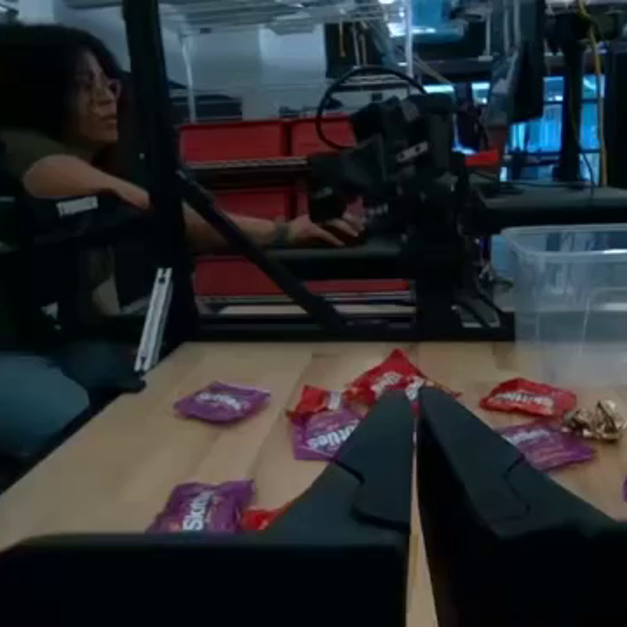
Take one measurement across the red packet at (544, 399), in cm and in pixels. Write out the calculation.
Real span: about 8.3 cm
Edges: (489, 391), (576, 404)
Span in the image = sqrt((576 - 489)^2 + (404 - 391)^2) = 88 px
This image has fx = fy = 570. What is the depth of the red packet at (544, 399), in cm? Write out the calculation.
Distance from the camera = focal length * real span / span in the image = 570 * 8.3 / 88 = 53.8 cm
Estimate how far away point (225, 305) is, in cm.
96.6
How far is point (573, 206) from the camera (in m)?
1.02
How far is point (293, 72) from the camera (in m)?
4.66
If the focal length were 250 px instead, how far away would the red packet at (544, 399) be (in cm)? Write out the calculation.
Distance from the camera = focal length * real span / span in the image = 250 * 8.3 / 88 = 23.6 cm
